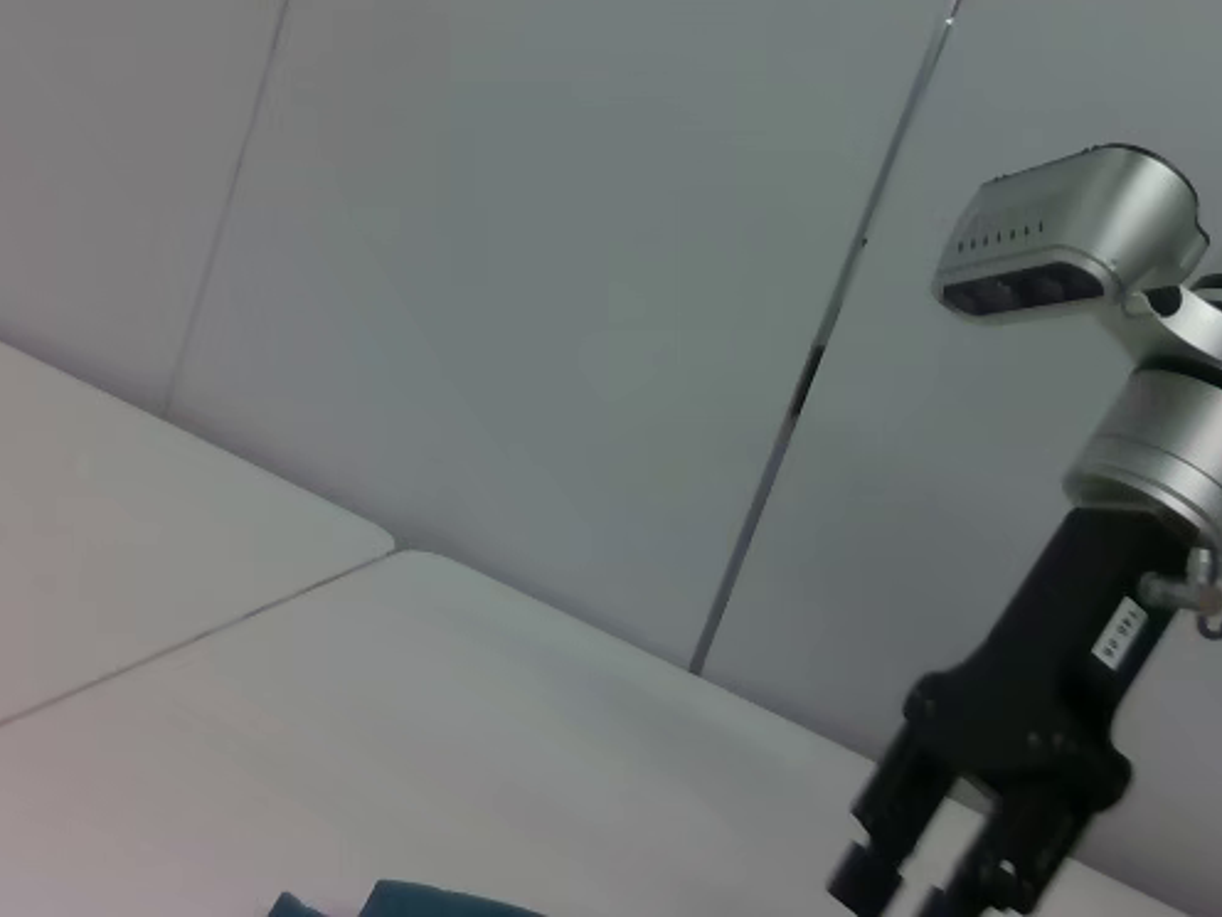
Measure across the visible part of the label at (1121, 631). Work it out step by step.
Physical size ≈ 2.0 cm
Edge pixels: (1104, 661), (1136, 606)
Size in pixels = √((1136 − 1104)² + (661 − 606)²) = 64 px
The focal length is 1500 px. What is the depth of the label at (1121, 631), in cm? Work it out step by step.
Distance from the camera = focal length × physical size ÷ size in pixels = 1500 × 2.0 ÷ 64 = 46.9 cm
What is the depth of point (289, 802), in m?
0.596
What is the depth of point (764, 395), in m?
0.844
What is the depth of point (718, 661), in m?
0.863
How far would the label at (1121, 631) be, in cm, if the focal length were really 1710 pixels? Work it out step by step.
Distance from the camera = focal length × physical size ÷ size in pixels = 1710 × 2.0 ÷ 64 = 53.4 cm
